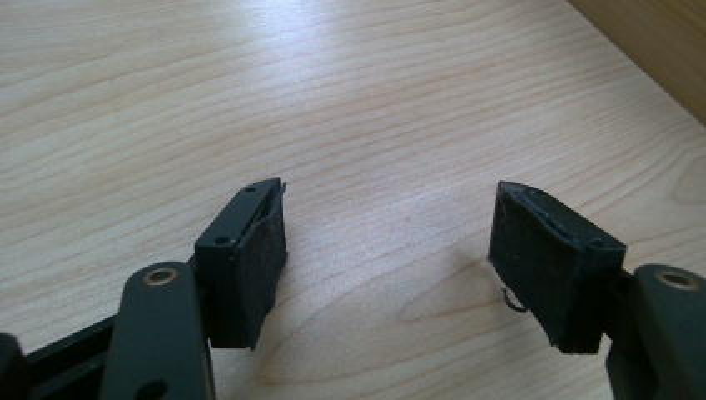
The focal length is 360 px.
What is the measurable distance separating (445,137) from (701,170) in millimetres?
101

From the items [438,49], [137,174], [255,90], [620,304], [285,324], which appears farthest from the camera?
[438,49]

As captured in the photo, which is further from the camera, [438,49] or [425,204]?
[438,49]

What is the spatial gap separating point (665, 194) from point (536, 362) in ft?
0.284

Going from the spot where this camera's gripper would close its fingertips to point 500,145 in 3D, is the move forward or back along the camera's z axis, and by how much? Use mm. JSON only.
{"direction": "forward", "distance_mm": 26}

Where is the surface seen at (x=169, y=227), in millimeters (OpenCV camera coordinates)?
(-57, 9, 113)

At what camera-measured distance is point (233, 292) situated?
6.6 centimetres

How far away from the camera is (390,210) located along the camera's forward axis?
121 millimetres

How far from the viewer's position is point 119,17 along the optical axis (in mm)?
159

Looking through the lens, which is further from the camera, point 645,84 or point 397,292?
point 645,84

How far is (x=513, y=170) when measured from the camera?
0.133 m

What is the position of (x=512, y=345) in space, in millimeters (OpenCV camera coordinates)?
(46, 42, 102)

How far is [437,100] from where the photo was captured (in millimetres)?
148

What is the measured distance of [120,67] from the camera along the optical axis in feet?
0.474

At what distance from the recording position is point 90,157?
0.123 m

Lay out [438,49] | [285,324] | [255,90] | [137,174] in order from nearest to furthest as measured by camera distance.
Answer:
[285,324] → [137,174] → [255,90] → [438,49]

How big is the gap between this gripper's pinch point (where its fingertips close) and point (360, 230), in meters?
0.010

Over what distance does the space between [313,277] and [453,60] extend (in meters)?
0.115

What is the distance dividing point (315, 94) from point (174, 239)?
0.249ft

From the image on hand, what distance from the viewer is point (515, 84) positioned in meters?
0.156

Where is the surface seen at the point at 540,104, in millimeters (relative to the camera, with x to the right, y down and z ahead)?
(80, -40, 151)

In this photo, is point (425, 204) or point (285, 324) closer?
point (285, 324)

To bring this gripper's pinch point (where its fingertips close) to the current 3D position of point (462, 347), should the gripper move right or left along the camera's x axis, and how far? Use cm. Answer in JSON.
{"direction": "right", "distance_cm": 2.1}

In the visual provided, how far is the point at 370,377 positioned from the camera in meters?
0.096

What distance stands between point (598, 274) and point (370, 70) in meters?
0.118

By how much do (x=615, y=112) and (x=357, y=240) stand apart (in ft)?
0.415

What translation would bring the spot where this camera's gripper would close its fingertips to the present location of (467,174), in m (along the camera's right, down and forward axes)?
(0.031, -0.016, 0.018)
